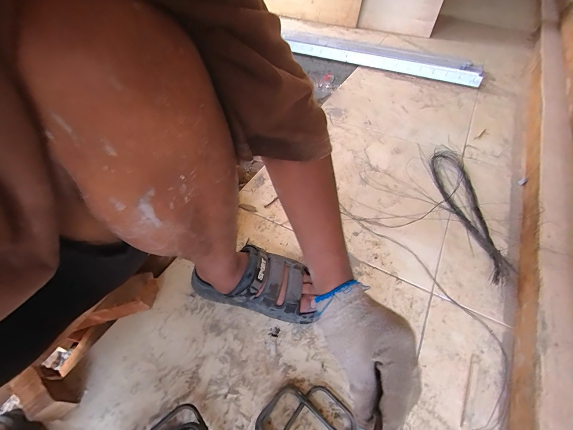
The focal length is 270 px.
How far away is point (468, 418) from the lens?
398 millimetres

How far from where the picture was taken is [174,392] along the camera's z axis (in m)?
0.421

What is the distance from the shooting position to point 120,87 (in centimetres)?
12.8

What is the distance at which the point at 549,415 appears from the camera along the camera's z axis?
0.346 metres

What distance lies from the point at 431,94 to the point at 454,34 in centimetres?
117.6

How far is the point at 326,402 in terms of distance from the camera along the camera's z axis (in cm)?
41.1

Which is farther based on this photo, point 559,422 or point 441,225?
point 441,225

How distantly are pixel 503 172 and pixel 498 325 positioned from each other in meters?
0.450

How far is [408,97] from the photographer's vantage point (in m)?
1.016

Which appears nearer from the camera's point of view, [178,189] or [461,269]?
[178,189]

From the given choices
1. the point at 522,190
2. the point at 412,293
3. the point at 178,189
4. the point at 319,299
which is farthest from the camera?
the point at 522,190

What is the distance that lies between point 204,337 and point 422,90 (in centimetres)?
114.6

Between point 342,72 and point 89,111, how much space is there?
4.288ft

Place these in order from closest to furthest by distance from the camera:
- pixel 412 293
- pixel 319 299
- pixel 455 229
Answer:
pixel 319 299 < pixel 412 293 < pixel 455 229

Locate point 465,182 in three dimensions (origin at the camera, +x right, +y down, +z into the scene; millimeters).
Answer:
(473, -87, 704)

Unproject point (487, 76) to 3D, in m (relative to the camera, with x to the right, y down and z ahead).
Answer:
(0.833, -0.572, 1.104)

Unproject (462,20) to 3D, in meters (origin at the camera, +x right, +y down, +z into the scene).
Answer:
(1.086, -1.201, 1.650)

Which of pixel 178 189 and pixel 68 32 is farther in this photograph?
pixel 178 189

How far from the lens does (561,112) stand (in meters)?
0.850

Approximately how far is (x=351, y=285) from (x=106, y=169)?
0.816 ft

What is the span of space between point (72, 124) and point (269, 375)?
0.439 meters

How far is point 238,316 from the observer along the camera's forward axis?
0.495 metres

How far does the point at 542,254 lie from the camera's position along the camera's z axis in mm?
516
